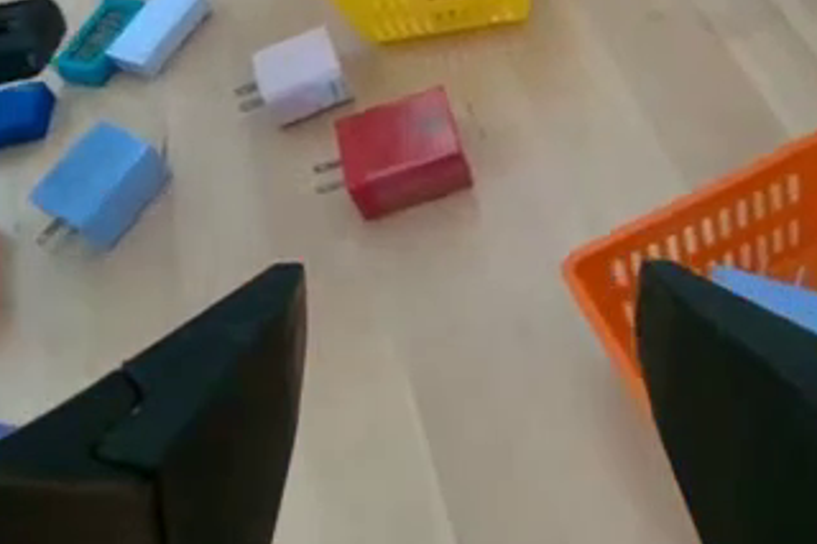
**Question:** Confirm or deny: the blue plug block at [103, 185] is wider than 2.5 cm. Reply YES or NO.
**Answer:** YES

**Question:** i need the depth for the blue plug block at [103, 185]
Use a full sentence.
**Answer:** The camera sees the blue plug block at [103, 185] at a depth of 41.2 cm.

